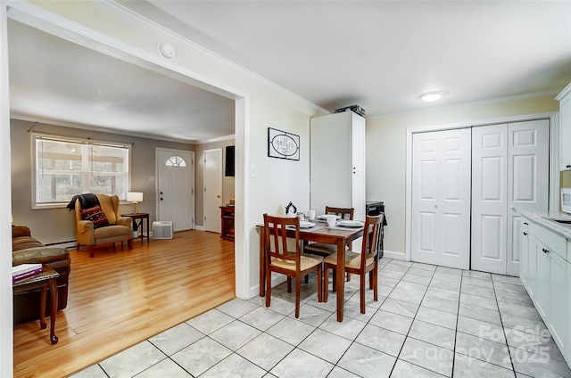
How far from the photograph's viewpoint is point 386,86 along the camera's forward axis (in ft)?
10.1

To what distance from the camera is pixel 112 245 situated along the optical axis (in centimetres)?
496

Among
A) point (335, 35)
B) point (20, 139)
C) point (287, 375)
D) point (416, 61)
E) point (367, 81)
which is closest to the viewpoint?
point (287, 375)

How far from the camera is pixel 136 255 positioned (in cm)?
447

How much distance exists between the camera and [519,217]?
3.32 m

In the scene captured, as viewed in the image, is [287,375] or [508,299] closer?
[287,375]

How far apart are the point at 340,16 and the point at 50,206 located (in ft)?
18.9

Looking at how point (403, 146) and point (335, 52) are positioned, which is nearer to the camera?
point (335, 52)

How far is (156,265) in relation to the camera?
3908 mm

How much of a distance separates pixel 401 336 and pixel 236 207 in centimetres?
188

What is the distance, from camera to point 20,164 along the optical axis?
176 inches

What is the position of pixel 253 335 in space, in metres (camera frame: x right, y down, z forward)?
(-0.25, 1.15, 2.03)

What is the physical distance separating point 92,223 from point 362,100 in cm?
491

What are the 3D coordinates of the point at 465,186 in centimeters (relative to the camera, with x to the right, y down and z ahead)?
(252, -3, 365)

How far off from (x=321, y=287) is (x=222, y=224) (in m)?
3.76

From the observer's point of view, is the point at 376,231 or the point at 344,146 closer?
the point at 376,231

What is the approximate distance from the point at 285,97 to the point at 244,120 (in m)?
0.85

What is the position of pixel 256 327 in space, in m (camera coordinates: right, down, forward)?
(-0.24, 1.15, 2.15)

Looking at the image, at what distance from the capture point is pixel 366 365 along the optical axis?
1698mm

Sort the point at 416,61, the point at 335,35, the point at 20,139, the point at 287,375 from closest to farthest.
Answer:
1. the point at 287,375
2. the point at 335,35
3. the point at 416,61
4. the point at 20,139

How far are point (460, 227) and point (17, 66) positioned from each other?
553cm

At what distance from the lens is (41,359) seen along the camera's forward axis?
1779 mm

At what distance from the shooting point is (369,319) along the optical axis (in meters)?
2.28
